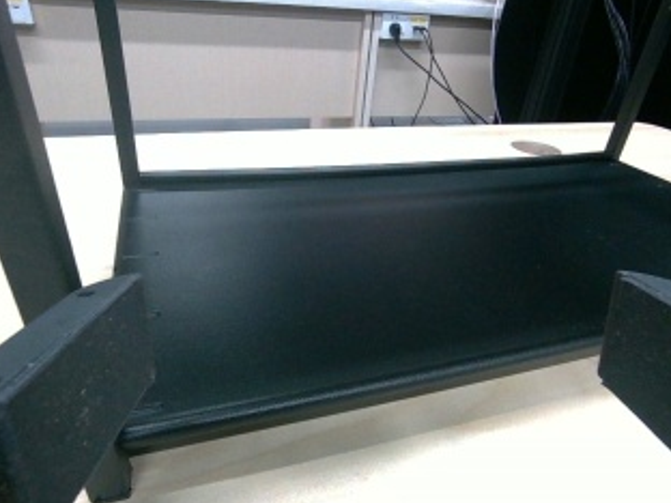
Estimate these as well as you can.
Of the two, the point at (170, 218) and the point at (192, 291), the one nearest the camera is the point at (192, 291).
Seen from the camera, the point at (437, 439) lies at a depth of 14 cm.
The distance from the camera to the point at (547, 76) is 129 cm.
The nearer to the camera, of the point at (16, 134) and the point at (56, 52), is the point at (16, 134).
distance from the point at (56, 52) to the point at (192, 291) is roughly 141 cm
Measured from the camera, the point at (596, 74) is 127 cm away.
